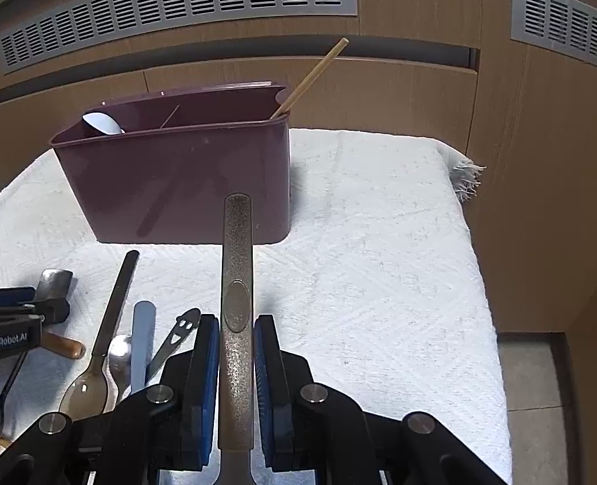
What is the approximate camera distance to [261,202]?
0.831 ft

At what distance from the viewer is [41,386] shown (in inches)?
6.95

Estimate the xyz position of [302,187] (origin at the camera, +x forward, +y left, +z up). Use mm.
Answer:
(339, -4, 53)

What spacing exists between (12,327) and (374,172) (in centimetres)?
33.7

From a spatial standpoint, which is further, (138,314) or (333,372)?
(138,314)

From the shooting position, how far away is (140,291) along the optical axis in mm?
244

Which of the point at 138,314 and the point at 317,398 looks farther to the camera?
the point at 138,314

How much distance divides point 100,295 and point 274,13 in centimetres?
35.3

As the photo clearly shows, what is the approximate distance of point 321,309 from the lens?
23.2 centimetres

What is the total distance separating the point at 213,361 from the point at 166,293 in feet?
0.51

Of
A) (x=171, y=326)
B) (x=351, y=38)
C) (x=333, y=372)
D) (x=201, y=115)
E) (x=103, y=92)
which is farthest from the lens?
(x=103, y=92)

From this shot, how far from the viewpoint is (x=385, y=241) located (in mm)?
280

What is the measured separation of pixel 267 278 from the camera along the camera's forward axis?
0.831 ft

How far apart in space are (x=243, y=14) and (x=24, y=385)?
0.43 m

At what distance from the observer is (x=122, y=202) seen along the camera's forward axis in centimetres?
25.2

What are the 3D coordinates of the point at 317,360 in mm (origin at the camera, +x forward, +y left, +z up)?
(204, -13, -71)

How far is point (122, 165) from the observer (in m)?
0.23
